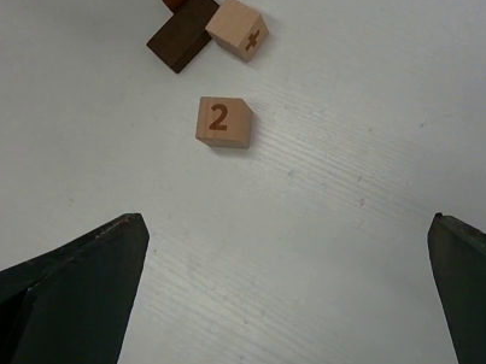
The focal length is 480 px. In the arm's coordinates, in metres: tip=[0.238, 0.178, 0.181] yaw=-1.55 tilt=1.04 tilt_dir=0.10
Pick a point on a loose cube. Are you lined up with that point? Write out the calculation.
Loose cube: at (222, 119)
Spot straight below the gripper: (327, 235)
Error right in the picture ≈ -0.066 m
Error up in the picture ≈ 0.076 m
Picture right, in the arm's axes = (cos(yaw), sin(yaw)) = (cos(-1.55), sin(-1.55)) = (0.021, -1.000)
Picture up, in the arm's axes = (-sin(yaw), cos(yaw)) = (1.000, 0.021)
Move = error right × picture right + error up × picture up = -0.066 × (0.021, -1.000) + 0.076 × (1.000, 0.021) = (0.075, 0.068) m
Target = tip + move = (0.238, 0.178) + (0.075, 0.068) = (0.313, 0.246) m
Distance to move = √(0.075² + 0.068²) = 0.101 m
Lined up (within 0.02 m)? 0.101 ≥ 0.02, so no
